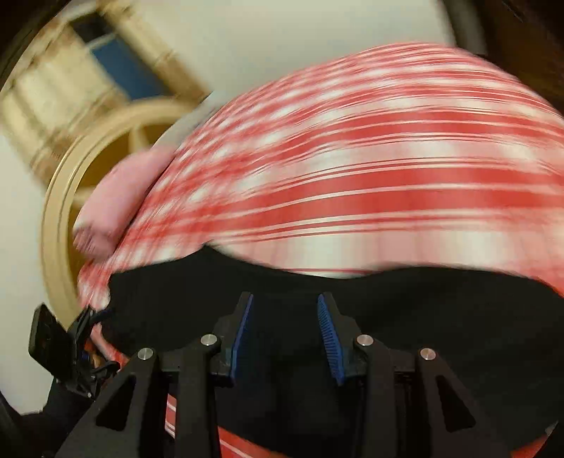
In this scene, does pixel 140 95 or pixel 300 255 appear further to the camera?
pixel 140 95

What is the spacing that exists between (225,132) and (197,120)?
0.605 metres

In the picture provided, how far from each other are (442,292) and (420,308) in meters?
0.022

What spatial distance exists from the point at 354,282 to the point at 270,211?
0.168 metres

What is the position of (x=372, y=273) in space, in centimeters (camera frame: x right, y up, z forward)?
(7.9, -2.8, 18.2)

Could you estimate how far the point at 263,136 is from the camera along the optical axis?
49.3cm

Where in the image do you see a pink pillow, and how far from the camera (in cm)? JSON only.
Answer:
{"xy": [120, 197], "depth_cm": 63.6}

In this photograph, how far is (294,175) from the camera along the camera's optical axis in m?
0.329

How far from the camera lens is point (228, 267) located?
0.882 feet

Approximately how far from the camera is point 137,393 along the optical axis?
0.045 metres

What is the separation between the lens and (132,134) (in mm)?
1038

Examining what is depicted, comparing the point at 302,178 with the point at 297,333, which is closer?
the point at 297,333

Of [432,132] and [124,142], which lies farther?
[124,142]

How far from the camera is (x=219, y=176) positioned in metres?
0.472

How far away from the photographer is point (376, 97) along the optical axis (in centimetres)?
35.6

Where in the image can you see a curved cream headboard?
(60, 211)

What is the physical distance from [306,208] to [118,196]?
0.759 metres

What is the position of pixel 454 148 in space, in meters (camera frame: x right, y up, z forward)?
(0.231, 0.128, 0.204)

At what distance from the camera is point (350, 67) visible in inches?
23.62
